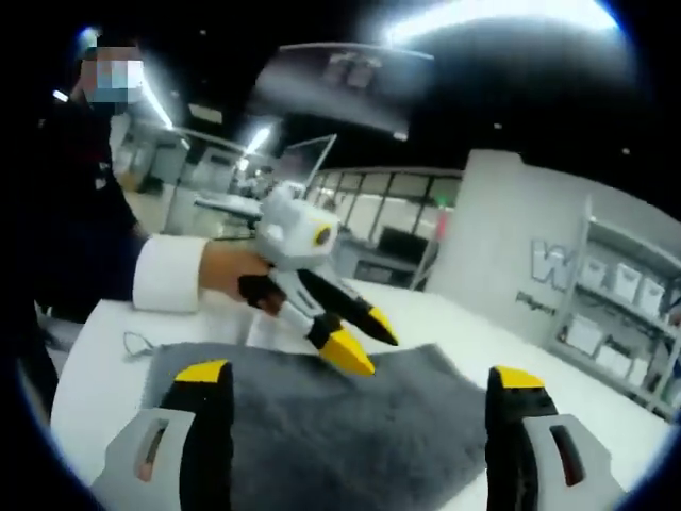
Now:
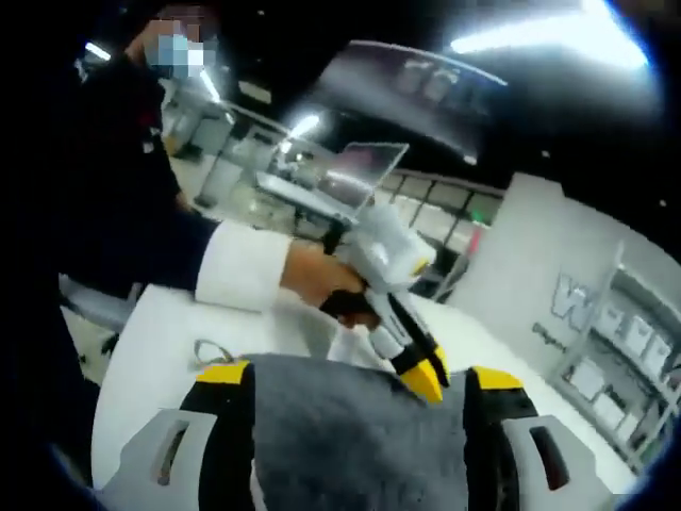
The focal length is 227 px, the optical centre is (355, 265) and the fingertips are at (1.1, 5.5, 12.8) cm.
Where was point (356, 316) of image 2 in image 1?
[272, 300]
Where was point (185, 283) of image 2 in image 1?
[124, 294]
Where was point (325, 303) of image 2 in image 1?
[244, 295]
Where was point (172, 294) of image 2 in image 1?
[118, 306]
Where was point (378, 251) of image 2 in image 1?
[274, 230]
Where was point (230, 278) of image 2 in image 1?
[157, 283]
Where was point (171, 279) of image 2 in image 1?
[112, 292]
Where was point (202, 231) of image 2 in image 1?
[133, 248]
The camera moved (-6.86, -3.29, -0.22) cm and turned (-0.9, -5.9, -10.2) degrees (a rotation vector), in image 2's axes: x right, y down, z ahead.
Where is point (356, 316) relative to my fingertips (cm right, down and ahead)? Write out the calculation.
Match in image 1: (272, 300)
Lens distortion: too large to triangulate
Depth ≈ 22.5 cm
Right of the camera ≈ 0.2 cm
Down from the camera ≈ 5.2 cm
From the fingertips = (right, down, depth) − fingertips = (0.2, 5.2, 22.5) − (1.1, 5.5, 12.8) = (-0.9, -0.3, 9.7) cm
If I closed now, would that point be between the fingertips? no
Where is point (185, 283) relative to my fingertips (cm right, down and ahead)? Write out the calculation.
Match in image 1: (124, 294)
Lens distortion: too large to triangulate
Depth ≈ 18.4 cm
Right of the camera ≈ -17.4 cm
Down from the camera ≈ 1.9 cm
From the fingertips = (right, down, depth) − fingertips = (-17.4, 1.9, 18.4) − (1.1, 5.5, 12.8) = (-18.5, -3.6, 5.6) cm
If I closed now, would that point be between the fingertips? no
